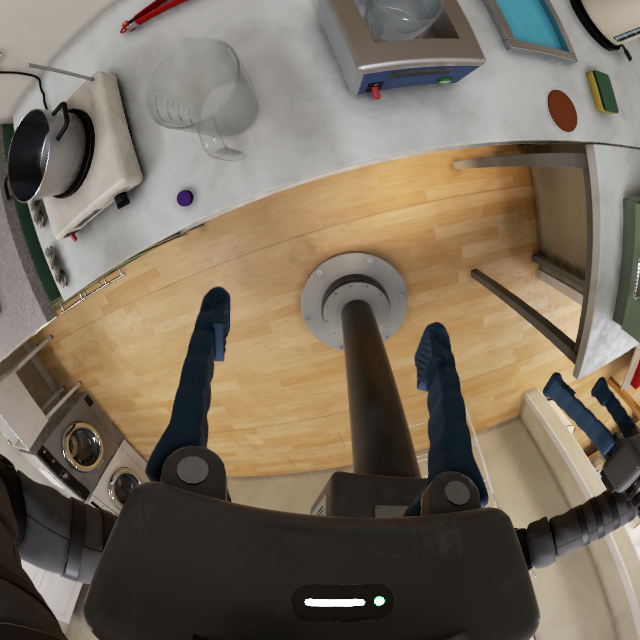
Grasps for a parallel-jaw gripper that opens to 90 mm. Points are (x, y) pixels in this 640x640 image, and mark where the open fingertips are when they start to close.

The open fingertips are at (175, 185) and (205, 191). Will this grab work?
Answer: No

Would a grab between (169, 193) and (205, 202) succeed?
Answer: Yes

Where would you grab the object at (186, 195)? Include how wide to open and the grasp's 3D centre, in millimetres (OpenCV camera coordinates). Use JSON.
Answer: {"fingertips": [[185, 183], [187, 212]], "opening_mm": 49, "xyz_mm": [-220, -201, 389]}

